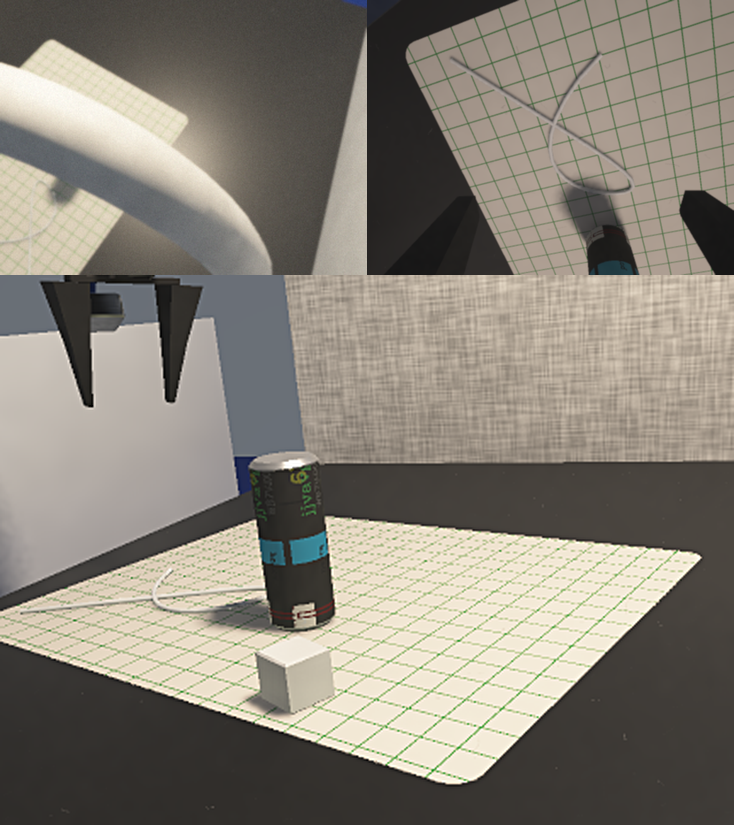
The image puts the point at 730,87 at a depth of nine inches.
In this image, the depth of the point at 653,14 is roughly eight inches.
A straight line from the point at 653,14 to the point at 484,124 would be eight inches long.
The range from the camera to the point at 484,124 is ten inches.
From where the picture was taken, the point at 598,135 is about ten inches away.
